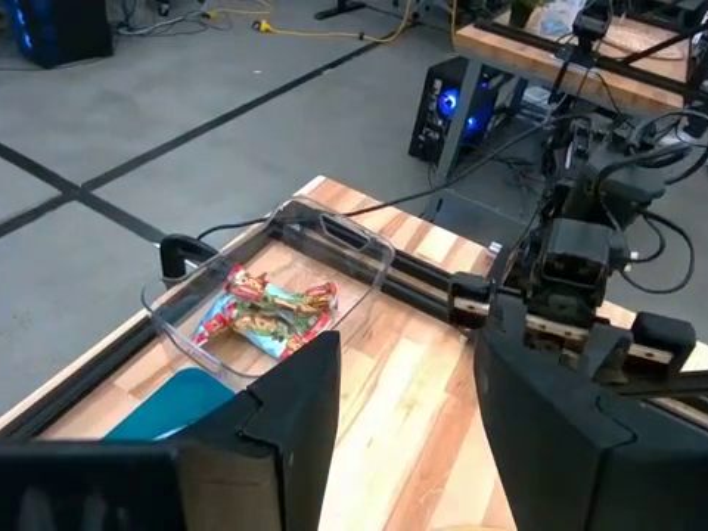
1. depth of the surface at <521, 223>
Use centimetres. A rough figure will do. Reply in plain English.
In camera coordinates, the surface at <521, 223> has a depth of 210 centimetres.
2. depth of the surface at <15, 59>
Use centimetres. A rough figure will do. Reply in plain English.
In camera coordinates, the surface at <15, 59> has a depth of 292 centimetres.
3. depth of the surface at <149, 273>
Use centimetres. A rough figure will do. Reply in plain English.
In camera coordinates, the surface at <149, 273> has a depth of 175 centimetres.
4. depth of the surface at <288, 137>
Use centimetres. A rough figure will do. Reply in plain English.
In camera coordinates, the surface at <288, 137> has a depth of 262 centimetres.
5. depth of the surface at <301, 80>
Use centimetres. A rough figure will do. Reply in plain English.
In camera coordinates, the surface at <301, 80> has a depth of 323 centimetres.
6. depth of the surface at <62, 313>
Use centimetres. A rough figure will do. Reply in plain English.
In camera coordinates, the surface at <62, 313> has a depth of 158 centimetres.
